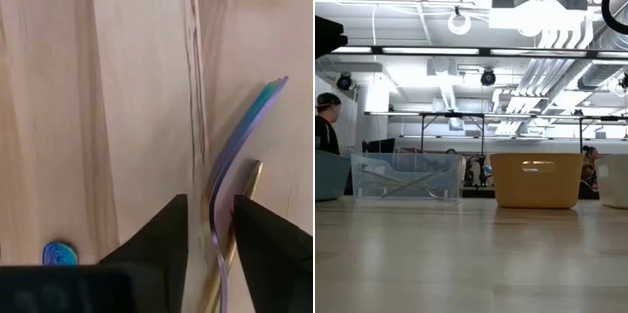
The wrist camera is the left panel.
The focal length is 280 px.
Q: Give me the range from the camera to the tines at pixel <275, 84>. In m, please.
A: The tines at pixel <275, 84> lies at roughly 0.103 meters from the camera.
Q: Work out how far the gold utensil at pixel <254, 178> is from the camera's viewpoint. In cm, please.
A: The distance between the lens and the gold utensil at pixel <254, 178> is 10.8 centimeters.
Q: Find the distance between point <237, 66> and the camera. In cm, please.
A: From the lens, point <237, 66> is about 10.7 centimeters away.
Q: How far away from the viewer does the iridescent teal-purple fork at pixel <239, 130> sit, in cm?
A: The iridescent teal-purple fork at pixel <239, 130> sits 10.8 centimeters from the camera.
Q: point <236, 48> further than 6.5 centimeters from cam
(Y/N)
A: Y
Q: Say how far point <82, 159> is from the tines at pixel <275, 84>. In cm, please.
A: A straight line from point <82, 159> to the tines at pixel <275, 84> would be 8.7 centimeters long.
